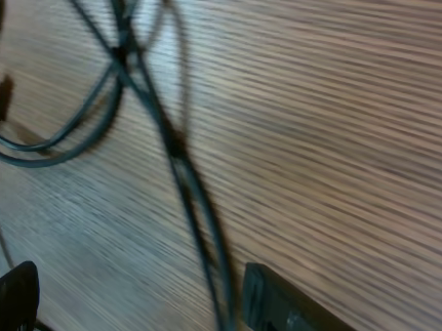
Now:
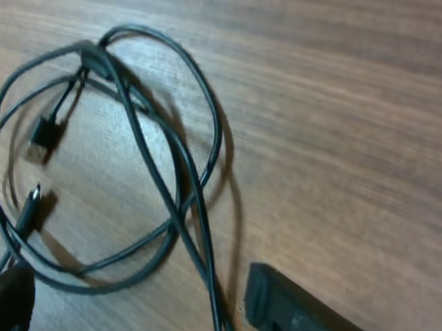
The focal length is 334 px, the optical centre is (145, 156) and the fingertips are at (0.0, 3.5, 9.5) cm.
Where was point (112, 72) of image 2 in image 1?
out of view
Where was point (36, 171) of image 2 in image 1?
out of view
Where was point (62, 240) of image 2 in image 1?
[24, 121]
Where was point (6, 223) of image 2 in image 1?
out of view
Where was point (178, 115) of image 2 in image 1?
out of view
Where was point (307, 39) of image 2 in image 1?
out of view
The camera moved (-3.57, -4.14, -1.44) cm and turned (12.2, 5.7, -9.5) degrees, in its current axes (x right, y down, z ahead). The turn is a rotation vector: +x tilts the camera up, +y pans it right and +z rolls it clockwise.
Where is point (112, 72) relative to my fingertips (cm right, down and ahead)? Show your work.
Match in image 1: out of view, so can't triangulate
Depth by eye ≈ 17.8 cm
Right of the camera = (x - centre x) × depth / focal length = (112 - 145) × 17.8 / 334 = -1.8 cm
Down from the camera = (y - centre y) × depth / focal length = (72 - 156) × 17.8 / 334 = -4.5 cm
From the fingertips = (right, down, depth) - fingertips = (-1.8, -4.5, 17.8) - (0.0, 3.5, 9.5) = (-1.8, -8.0, 8.3) cm
If I closed now, would that point be between the fingertips? no
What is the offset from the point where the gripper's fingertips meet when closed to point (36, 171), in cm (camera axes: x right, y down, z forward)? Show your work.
Match in image 1: out of view, so can't triangulate
Depth by eye ≈ 20.9 cm
Right of the camera = (x - centre x) × depth / focal length = (36 - 145) × 20.9 / 334 = -6.8 cm
Down from the camera = (y - centre y) × depth / focal length = (171 - 156) × 20.9 / 334 = 0.9 cm
From the fingertips = (right, down, depth) - fingertips = (-6.8, 0.9, 20.9) - (0.0, 3.5, 9.5) = (-6.8, -2.6, 11.4) cm
If I closed now, would that point be between the fingertips? no
